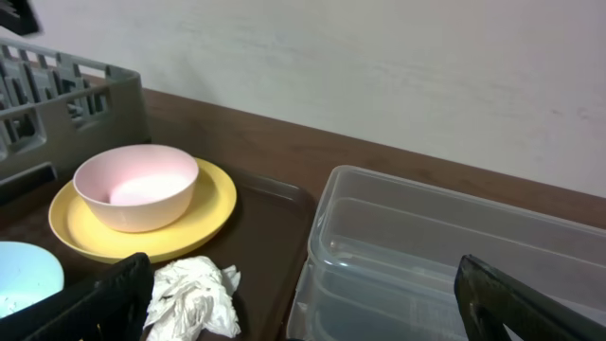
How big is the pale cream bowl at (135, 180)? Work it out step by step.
True size ≈ 10.8 cm
Opposite edges: (75, 188), (193, 188)
Size in pixels = 193 - 75 = 118 px
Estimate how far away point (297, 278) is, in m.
0.284
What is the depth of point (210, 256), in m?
0.298
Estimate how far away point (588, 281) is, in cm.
28.5
